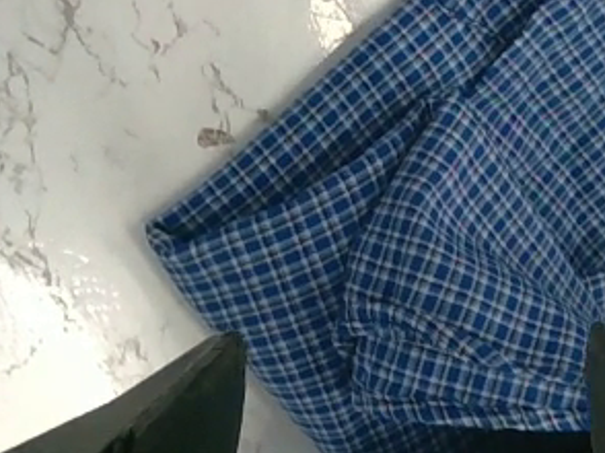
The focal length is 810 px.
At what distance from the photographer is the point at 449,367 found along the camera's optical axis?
0.243 m

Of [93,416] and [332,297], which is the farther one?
[332,297]

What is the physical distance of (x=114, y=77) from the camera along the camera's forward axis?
0.232m

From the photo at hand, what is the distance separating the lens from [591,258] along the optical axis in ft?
0.933

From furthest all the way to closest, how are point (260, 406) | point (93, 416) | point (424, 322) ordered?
1. point (260, 406)
2. point (424, 322)
3. point (93, 416)

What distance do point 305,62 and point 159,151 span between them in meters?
0.051

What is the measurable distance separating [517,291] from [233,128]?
0.327ft

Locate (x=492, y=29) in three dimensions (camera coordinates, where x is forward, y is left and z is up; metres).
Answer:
(0.254, -0.061, 0.063)

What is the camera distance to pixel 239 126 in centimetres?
24.7

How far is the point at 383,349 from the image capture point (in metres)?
0.243

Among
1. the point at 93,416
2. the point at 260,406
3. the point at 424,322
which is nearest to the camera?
the point at 93,416

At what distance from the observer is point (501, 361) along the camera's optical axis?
0.246 meters

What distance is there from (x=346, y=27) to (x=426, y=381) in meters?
0.111

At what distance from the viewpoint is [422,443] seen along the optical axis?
0.270 metres

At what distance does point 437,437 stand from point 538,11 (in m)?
0.145

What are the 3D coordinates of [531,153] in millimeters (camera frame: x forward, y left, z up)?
(266, -77, 25)

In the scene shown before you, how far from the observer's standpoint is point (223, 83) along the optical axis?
0.242 m

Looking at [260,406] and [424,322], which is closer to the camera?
[424,322]

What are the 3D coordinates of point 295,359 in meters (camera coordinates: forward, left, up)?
(0.255, 0.002, -0.042)

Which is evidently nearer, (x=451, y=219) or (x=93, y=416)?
(x=93, y=416)

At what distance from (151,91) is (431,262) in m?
0.094

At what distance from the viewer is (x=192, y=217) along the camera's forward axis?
24.6 centimetres

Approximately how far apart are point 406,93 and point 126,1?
0.277 feet
